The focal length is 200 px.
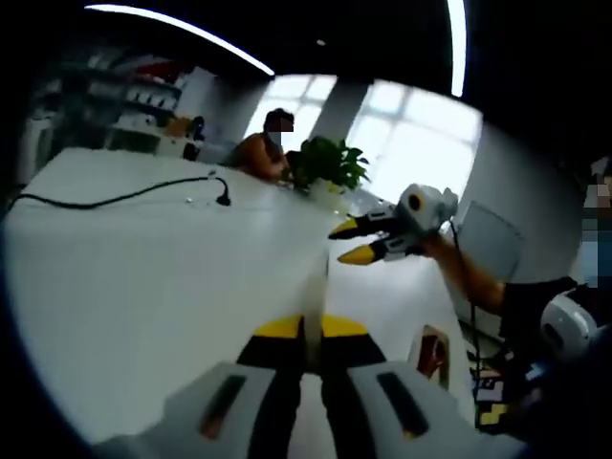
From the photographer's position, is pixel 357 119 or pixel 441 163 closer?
pixel 441 163

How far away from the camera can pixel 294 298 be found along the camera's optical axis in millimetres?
235

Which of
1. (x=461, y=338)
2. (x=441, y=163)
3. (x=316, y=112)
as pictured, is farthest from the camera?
(x=316, y=112)

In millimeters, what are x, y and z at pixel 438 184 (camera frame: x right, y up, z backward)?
(1521, 512, -2017)

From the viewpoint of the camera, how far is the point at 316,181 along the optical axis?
3.287 feet

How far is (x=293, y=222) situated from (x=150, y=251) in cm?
39.3

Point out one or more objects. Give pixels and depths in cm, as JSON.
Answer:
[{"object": "potted plant", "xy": [331, 163], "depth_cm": 97.4}]

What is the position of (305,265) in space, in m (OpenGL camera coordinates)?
(-0.010, -0.065, -0.335)

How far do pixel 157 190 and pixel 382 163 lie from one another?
8.265ft

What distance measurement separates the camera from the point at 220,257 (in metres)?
0.251

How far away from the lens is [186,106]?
126.71 inches

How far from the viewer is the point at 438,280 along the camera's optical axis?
1.813 feet

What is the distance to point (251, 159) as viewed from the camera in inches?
43.65

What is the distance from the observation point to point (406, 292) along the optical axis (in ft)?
1.244

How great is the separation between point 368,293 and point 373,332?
0.102 m

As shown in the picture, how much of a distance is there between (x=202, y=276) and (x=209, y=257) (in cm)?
4.5

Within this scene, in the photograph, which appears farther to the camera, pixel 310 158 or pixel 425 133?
pixel 425 133

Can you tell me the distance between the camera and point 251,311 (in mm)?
186
